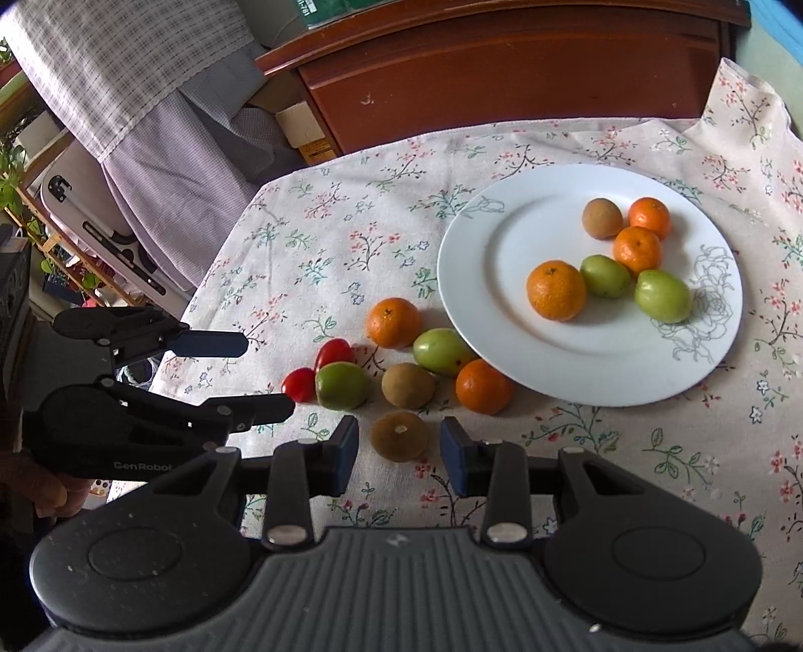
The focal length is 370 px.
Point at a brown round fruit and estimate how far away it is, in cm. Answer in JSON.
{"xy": [400, 435], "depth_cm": 18.2}
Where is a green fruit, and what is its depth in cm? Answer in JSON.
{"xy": [441, 351], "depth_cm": 20.2}
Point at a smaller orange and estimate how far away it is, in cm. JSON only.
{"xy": [483, 390], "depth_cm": 18.1}
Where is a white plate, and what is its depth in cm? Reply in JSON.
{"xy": [612, 356], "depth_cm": 17.4}
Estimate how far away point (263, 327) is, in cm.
30.2
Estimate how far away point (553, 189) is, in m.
0.255
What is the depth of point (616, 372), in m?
0.166
